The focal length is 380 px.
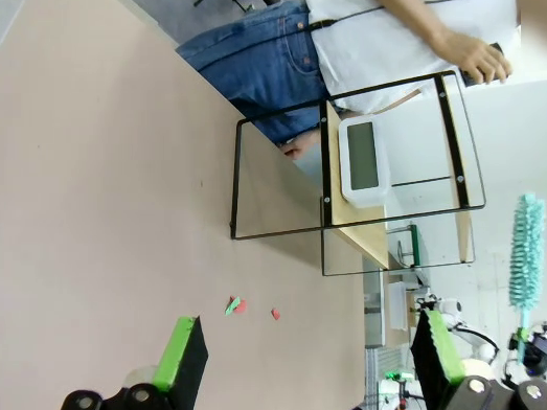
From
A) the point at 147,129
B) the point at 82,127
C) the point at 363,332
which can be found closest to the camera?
the point at 82,127

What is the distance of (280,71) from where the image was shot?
2.495ft

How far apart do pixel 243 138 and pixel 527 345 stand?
806 millimetres

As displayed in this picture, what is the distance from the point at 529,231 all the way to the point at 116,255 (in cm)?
83.3

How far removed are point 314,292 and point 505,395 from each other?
30.00 inches

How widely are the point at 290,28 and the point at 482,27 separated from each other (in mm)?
402

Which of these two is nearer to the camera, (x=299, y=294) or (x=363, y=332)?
(x=299, y=294)

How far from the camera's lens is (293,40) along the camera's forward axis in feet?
2.375

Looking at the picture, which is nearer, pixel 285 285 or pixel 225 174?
pixel 225 174

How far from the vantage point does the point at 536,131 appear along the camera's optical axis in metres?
2.520

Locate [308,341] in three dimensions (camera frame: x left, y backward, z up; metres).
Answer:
(-0.074, -0.766, -0.289)

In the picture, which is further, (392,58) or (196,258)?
(392,58)

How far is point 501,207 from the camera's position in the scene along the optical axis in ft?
11.099

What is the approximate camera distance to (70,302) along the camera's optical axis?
0.995 feet

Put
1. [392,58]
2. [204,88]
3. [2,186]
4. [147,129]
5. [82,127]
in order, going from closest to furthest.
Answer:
[2,186], [82,127], [147,129], [204,88], [392,58]

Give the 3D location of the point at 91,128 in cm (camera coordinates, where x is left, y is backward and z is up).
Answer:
(18.8, -35.6, 8.1)

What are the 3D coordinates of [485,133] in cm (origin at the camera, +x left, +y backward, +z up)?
(-169.7, -267.0, 58.3)

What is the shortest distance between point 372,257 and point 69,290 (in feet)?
1.782

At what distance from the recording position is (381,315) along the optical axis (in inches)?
76.59

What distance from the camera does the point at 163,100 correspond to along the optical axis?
0.466 m

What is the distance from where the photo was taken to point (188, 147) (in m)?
0.504

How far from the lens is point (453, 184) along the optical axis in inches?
17.32

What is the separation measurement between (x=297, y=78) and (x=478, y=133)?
249.9 cm
